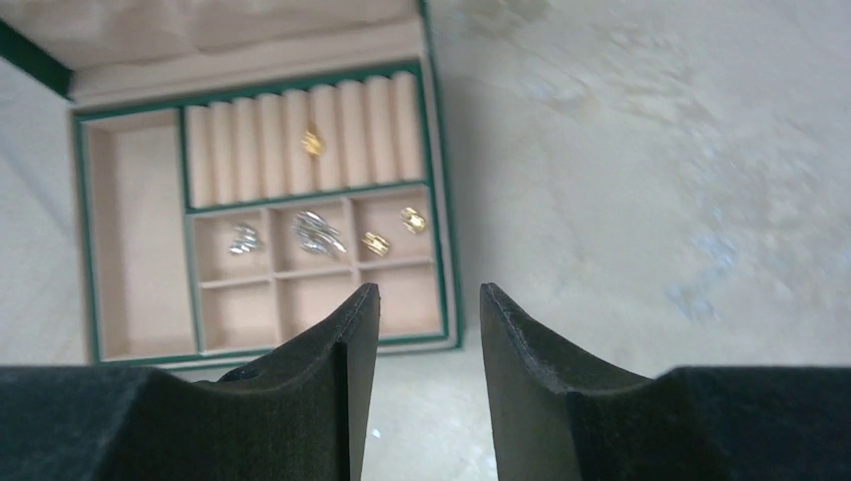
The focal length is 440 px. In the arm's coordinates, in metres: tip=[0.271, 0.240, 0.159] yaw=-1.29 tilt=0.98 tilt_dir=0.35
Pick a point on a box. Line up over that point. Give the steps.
Box: at (258, 139)
Going straight down, the gripper lands at: (449, 287)
Error right in the picture ~ -0.112 m
Error up in the picture ~ 0.088 m
Picture right, in the arm's axes = (cos(yaw), sin(yaw)) = (cos(-1.29), sin(-1.29)) = (0.277, -0.961)
Picture up, in the arm's axes = (-sin(yaw), cos(yaw)) = (0.961, 0.277)
Move = error right * picture right + error up * picture up = -0.112 * (0.277, -0.961) + 0.088 * (0.961, 0.277) = (0.054, 0.132) m
Goal = tip + move = (0.271, 0.240) + (0.054, 0.132) = (0.325, 0.372) m
Length of the move = sqrt(0.054**2 + 0.132**2) = 0.143 m
Lined up before moving (within 0.02 m)? 0.143 >= 0.02, so no
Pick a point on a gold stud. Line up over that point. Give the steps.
Gold stud: at (376, 243)
Going straight down, the gripper lands at: (449, 287)
Error right in the picture ~ -0.043 m
Error up in the picture ~ 0.026 m
Picture right, in the arm's axes = (cos(yaw), sin(yaw)) = (cos(-1.29), sin(-1.29)) = (0.277, -0.961)
Picture up, in the arm's axes = (-sin(yaw), cos(yaw)) = (0.961, 0.277)
Move = error right * picture right + error up * picture up = -0.043 * (0.277, -0.961) + 0.026 * (0.961, 0.277) = (0.013, 0.049) m
Goal = tip + move = (0.271, 0.240) + (0.013, 0.049) = (0.284, 0.289) m
Length of the move = sqrt(0.013**2 + 0.049**2) = 0.051 m
Lined up before moving (within 0.02 m)? 0.051 >= 0.02, so no
